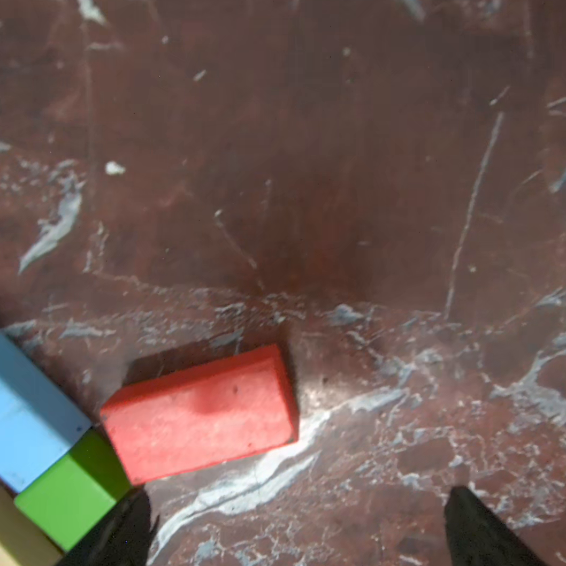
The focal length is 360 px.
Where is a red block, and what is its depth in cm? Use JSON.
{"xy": [192, 419], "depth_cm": 11.9}
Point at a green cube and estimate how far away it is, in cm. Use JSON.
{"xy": [67, 499], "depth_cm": 12.7}
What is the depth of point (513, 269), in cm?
11.9
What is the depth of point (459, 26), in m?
0.102
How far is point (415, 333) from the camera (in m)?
0.126
